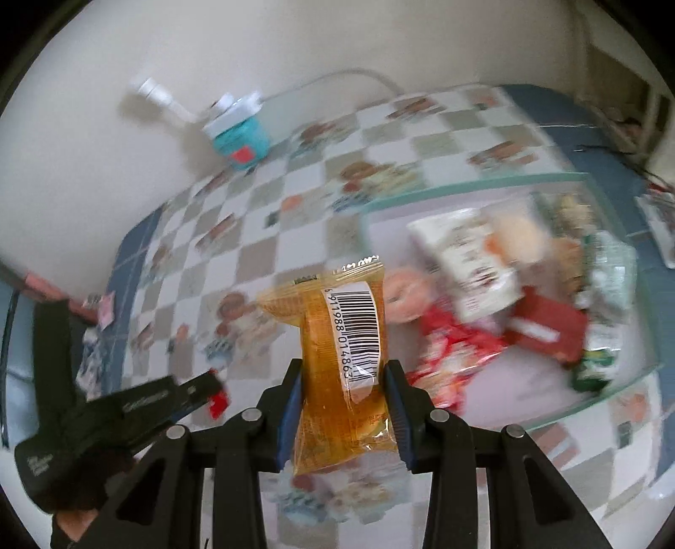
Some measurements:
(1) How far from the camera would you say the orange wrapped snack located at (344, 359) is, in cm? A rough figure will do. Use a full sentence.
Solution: The z-distance from the camera to the orange wrapped snack located at (344, 359) is 11 centimetres.
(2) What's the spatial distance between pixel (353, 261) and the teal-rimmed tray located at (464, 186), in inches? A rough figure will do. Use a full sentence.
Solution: Taking depth into account, pixel (353, 261) and the teal-rimmed tray located at (464, 186) are 6 inches apart.
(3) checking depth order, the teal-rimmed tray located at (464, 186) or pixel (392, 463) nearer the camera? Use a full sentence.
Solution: Out of the teal-rimmed tray located at (464, 186) and pixel (392, 463), closest to the camera is pixel (392, 463).
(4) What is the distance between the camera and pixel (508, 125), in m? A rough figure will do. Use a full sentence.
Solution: Pixel (508, 125) lies at roughly 0.27 metres from the camera.
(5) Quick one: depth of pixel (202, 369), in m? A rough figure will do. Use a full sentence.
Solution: The distance between the lens and pixel (202, 369) is 0.29 metres.
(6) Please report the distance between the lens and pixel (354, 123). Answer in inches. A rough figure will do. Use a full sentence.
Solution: Pixel (354, 123) sits 15 inches from the camera.
